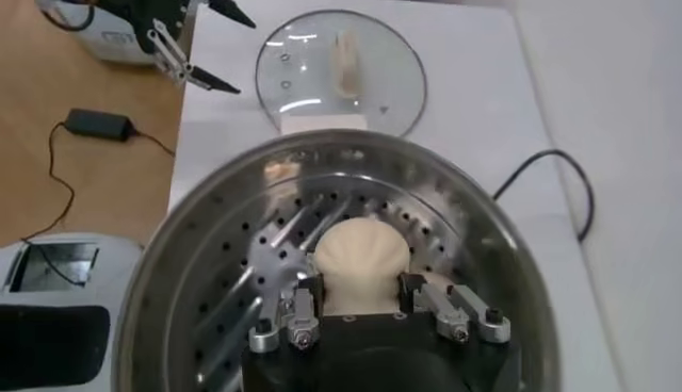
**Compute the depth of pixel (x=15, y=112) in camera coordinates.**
132.6 centimetres

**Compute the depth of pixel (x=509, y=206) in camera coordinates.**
53.8 centimetres

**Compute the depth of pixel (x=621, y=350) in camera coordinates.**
47.2 centimetres

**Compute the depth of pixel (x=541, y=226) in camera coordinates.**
53.3 centimetres

